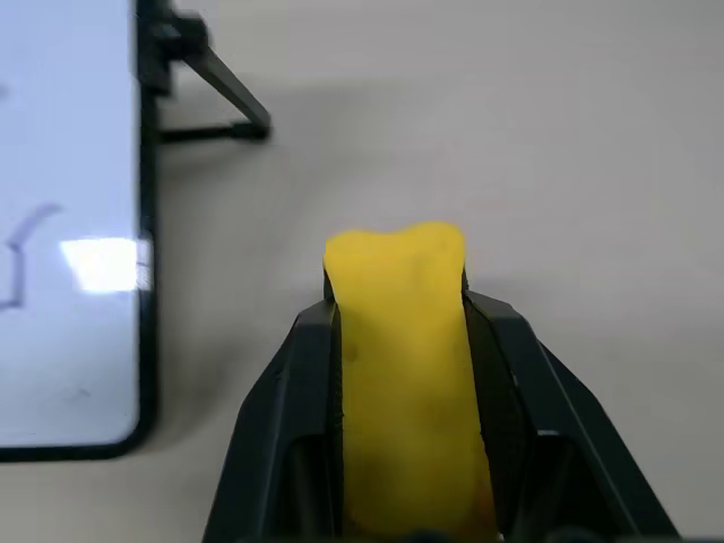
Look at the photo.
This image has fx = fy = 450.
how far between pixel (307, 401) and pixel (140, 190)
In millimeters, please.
Looks like 71 mm.
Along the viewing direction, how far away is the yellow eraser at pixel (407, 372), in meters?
Approximately 0.087 m.
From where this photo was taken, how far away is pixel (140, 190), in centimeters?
The depth is 10.5 cm.
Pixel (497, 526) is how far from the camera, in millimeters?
Looks like 72 mm.
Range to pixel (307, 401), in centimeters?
The camera is 6.4 cm from pixel (307, 401).
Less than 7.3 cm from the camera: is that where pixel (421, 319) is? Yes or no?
No.
